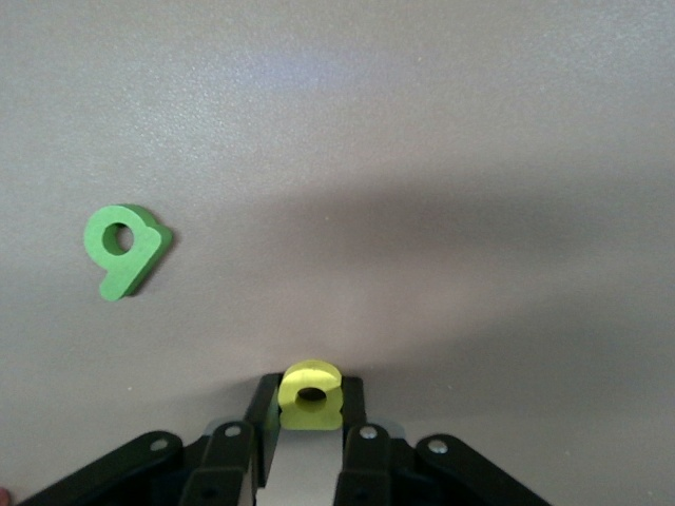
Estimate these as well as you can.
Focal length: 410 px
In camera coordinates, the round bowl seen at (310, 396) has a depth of 6 inches.
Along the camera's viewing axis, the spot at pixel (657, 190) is 5 inches out.
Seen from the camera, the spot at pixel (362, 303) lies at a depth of 6 inches.
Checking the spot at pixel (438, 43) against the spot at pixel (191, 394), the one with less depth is the spot at pixel (438, 43).
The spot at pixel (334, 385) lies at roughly 6 inches from the camera.
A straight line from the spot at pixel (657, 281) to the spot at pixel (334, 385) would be 5 inches long.
